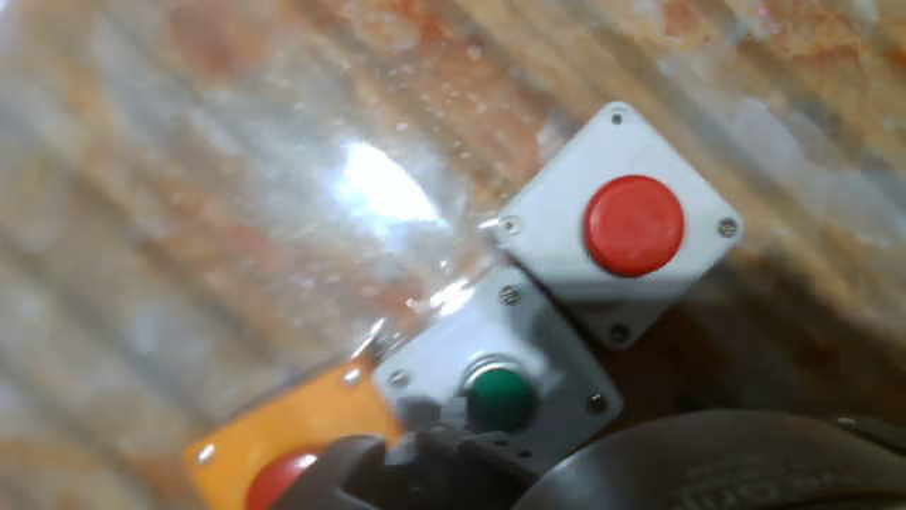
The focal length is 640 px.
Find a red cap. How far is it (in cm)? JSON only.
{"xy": [633, 224], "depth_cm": 22.0}
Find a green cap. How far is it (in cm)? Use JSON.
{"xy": [497, 397], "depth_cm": 23.0}
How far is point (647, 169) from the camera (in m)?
0.244
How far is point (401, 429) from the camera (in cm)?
24.7
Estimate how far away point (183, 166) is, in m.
0.307
